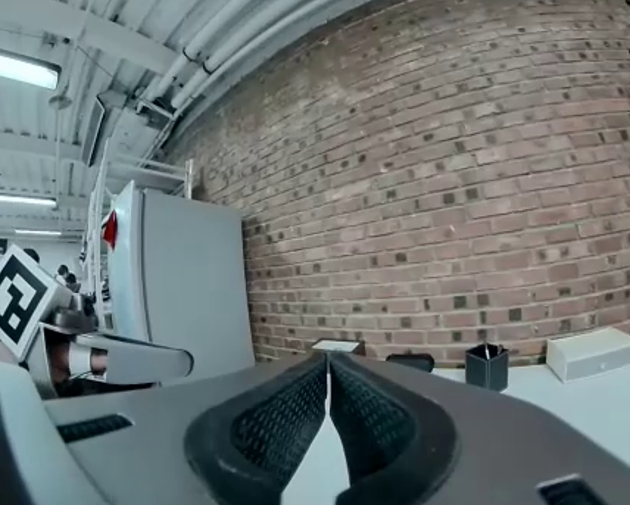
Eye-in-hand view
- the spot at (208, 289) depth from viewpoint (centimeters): 93.2
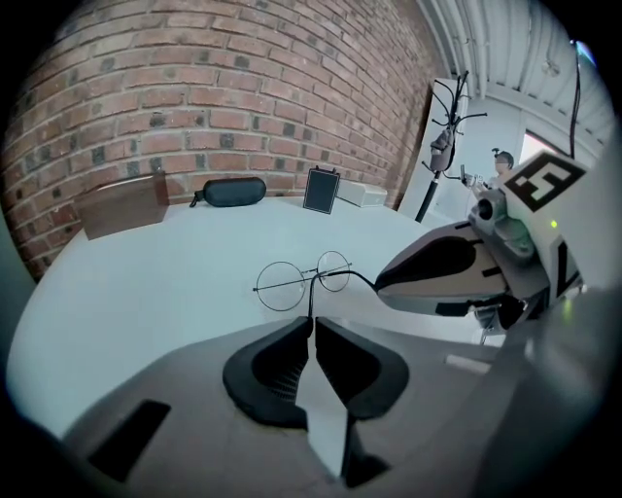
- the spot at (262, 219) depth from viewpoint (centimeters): 32.5
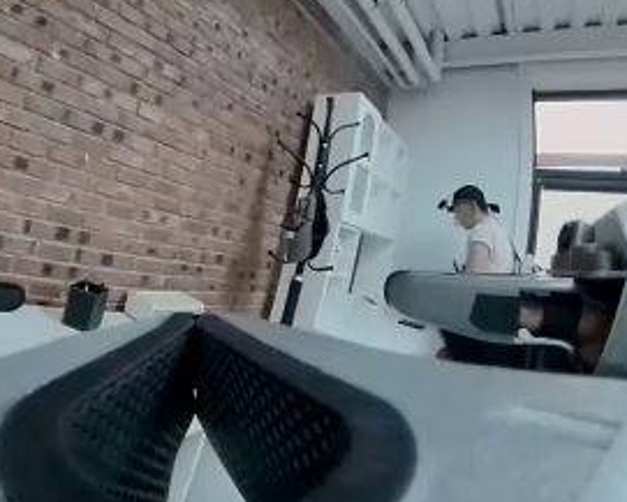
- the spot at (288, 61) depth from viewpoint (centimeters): 166.1
